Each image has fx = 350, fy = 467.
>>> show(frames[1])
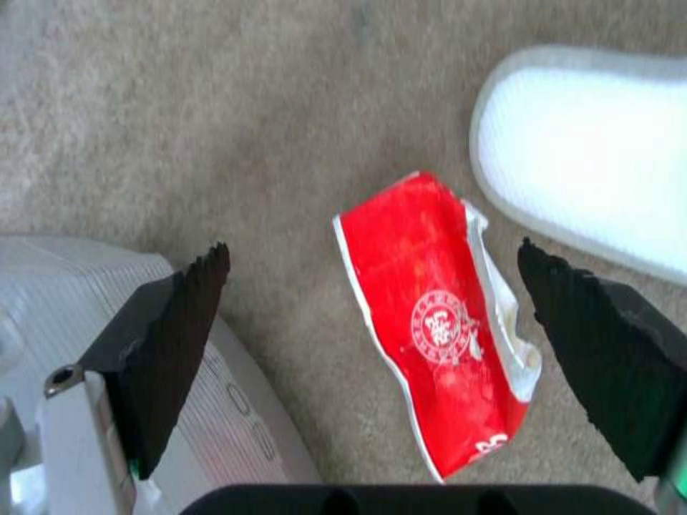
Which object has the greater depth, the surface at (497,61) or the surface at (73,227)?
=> The surface at (73,227).
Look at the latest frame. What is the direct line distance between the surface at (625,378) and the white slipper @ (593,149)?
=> 18 cm.
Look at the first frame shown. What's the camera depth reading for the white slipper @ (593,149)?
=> 22 cm.
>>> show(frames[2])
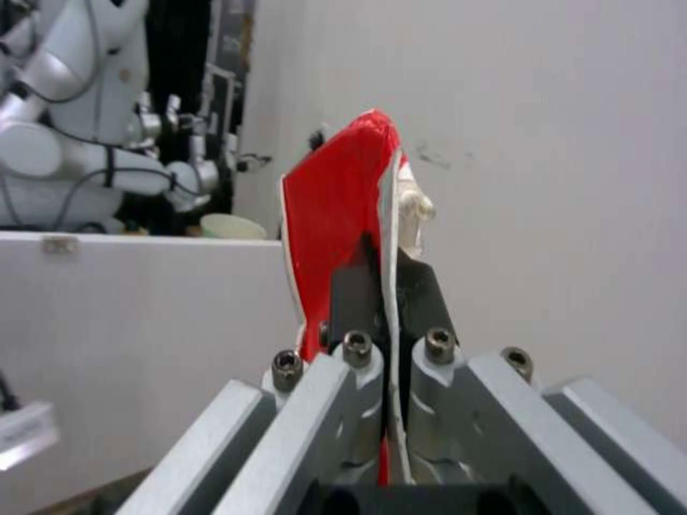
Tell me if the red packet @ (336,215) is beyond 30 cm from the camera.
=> No.
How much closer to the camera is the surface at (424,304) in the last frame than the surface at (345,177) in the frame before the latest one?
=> 18 cm.
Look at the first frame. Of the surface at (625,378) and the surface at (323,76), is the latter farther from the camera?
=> Yes.
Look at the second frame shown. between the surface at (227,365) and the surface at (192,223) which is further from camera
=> The surface at (192,223).
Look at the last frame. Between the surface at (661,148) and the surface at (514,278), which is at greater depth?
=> The surface at (514,278).
